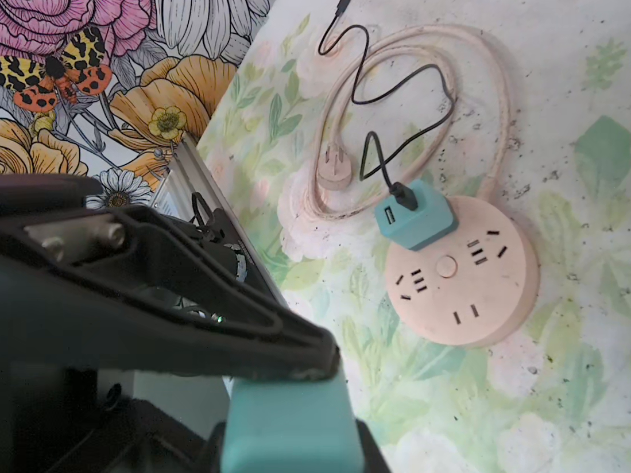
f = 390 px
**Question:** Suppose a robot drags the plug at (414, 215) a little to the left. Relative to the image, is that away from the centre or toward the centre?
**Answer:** toward the centre

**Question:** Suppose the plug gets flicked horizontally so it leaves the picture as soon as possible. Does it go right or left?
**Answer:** right

